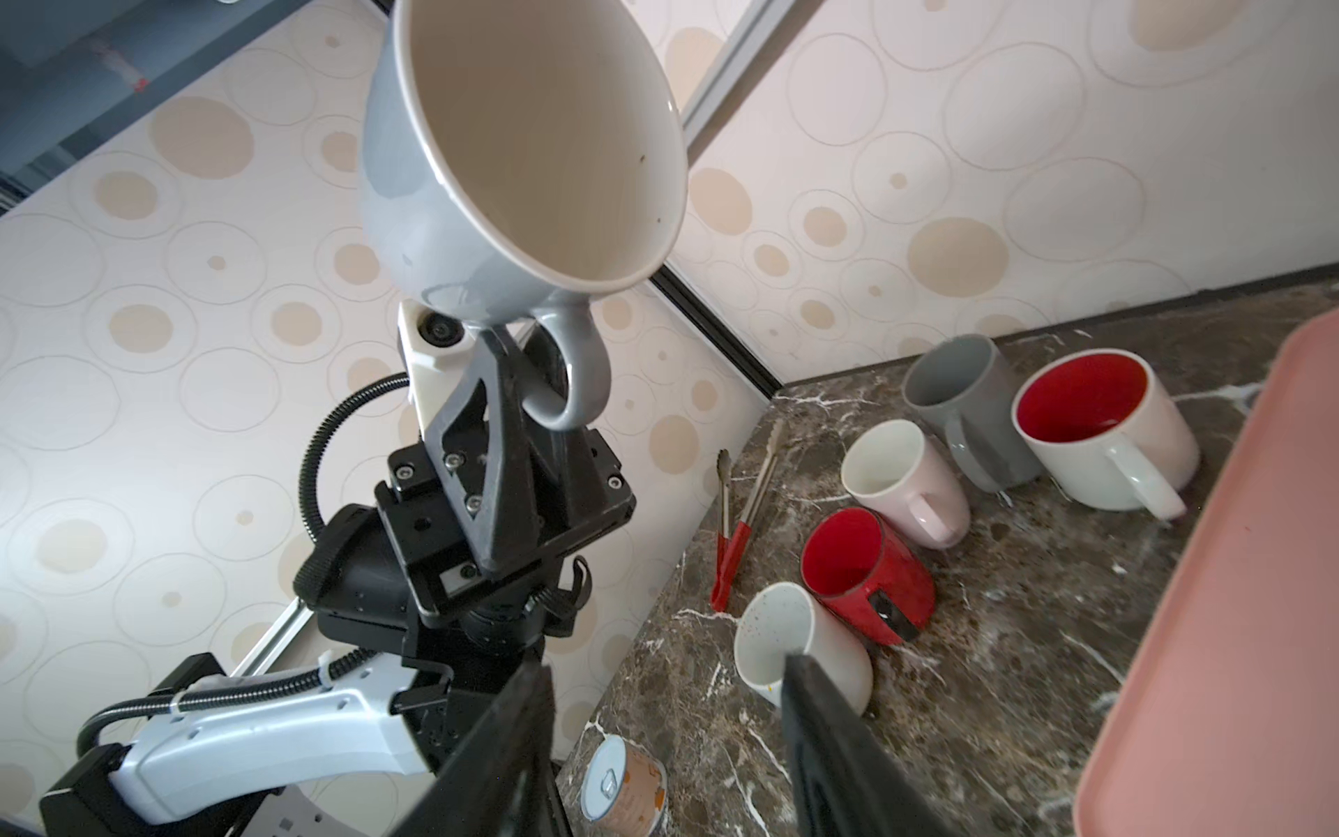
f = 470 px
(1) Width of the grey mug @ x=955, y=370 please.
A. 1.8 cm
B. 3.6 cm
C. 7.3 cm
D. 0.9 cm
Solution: C
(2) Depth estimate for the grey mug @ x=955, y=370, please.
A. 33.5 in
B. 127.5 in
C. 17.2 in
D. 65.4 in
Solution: C
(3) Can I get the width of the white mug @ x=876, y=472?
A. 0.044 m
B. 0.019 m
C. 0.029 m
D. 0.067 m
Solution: D
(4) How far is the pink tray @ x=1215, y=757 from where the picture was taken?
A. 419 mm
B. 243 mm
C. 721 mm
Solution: B
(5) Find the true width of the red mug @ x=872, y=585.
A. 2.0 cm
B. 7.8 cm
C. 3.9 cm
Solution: B
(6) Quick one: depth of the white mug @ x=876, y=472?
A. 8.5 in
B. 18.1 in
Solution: B
